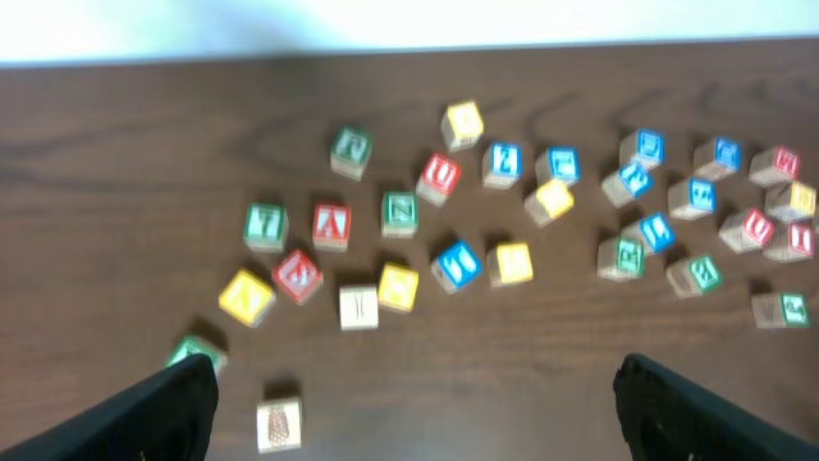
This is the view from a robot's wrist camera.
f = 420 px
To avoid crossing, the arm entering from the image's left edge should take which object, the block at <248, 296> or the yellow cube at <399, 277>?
The block.
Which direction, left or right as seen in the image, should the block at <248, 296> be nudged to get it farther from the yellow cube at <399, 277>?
Left.
